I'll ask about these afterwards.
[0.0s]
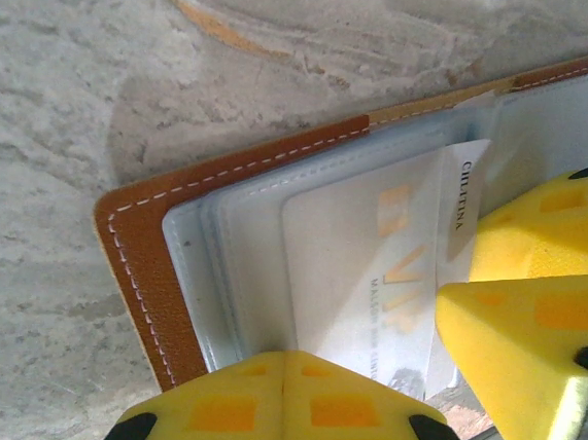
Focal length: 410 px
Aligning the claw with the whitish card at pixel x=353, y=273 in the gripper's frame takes 2 cm to the right and 2 cm up.
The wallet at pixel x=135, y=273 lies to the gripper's left.
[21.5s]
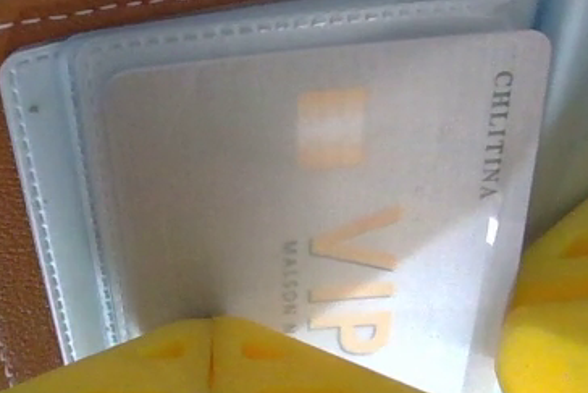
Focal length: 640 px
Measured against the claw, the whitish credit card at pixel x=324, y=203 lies right.
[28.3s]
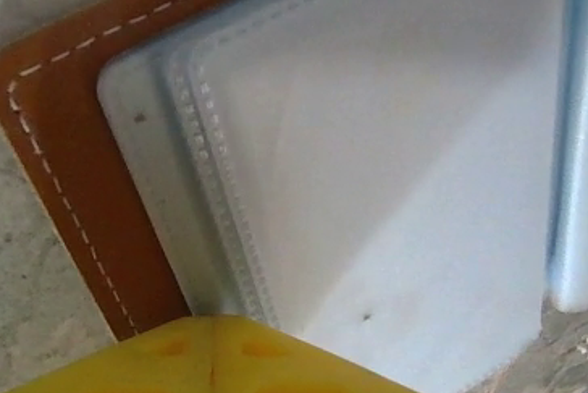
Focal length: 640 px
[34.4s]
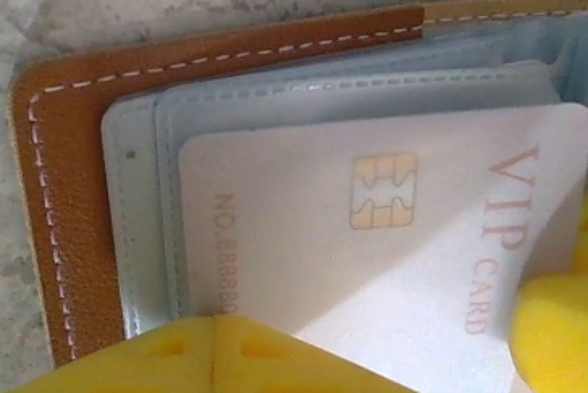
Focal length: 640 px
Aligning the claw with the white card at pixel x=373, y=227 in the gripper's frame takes 2 cm to the right and 2 cm up.
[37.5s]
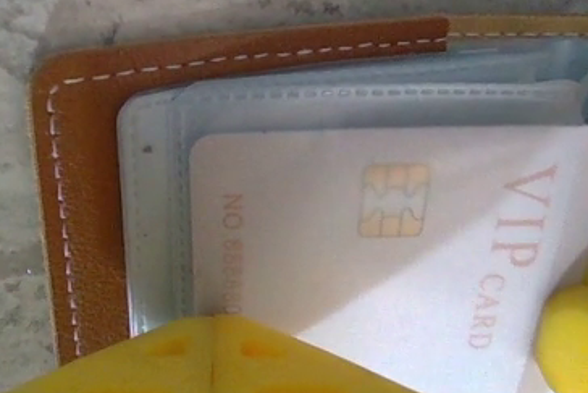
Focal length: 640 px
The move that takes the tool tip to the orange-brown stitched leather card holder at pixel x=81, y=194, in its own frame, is 2 cm to the left, 3 cm up and 0 cm back.
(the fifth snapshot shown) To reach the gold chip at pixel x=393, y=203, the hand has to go right.
